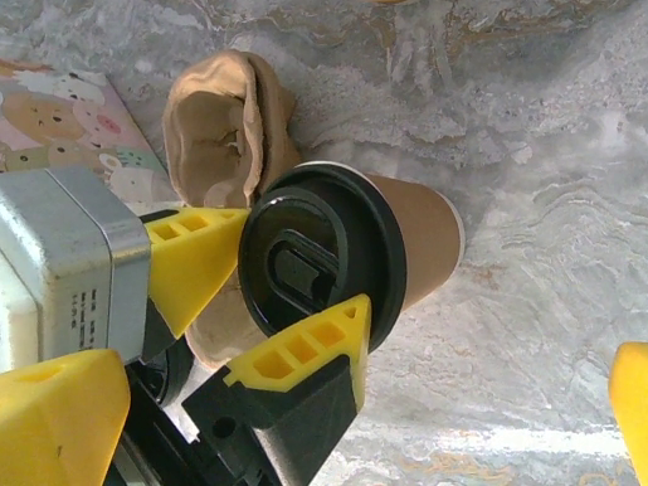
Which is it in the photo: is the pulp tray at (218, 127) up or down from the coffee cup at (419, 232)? Up
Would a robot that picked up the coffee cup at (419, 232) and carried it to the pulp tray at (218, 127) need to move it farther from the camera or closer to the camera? Farther
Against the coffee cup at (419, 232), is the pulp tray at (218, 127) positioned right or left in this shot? Left
